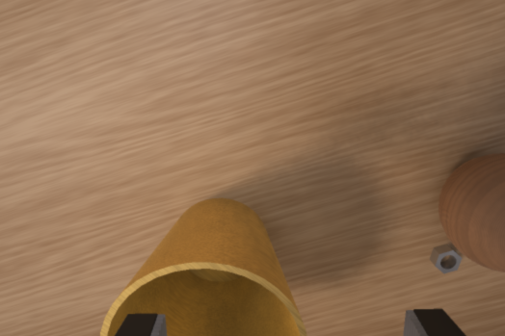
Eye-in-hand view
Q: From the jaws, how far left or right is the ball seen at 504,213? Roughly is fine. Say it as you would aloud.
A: right one hundred fifteen millimetres
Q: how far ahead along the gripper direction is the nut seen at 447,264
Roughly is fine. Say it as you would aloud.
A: one hundred twenty-six millimetres
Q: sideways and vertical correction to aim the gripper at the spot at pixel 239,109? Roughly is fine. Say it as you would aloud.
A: left eighteen millimetres / up forty-five millimetres
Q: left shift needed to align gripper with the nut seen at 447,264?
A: no
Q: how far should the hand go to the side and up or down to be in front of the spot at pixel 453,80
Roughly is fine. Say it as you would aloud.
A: right one hundred twelve millimetres / up sixty-three millimetres
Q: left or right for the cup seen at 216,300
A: left
